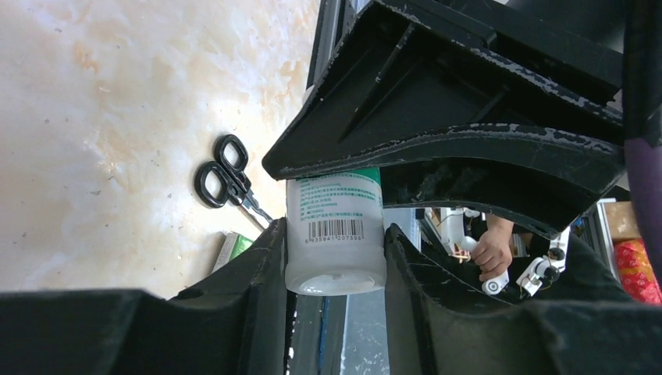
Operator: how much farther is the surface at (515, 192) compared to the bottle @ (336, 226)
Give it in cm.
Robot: approximately 3.4 centimeters
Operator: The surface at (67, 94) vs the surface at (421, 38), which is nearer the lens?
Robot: the surface at (421, 38)
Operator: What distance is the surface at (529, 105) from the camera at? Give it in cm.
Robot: approximately 9.7 centimeters
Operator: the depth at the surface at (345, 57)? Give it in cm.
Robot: approximately 13.4 centimeters
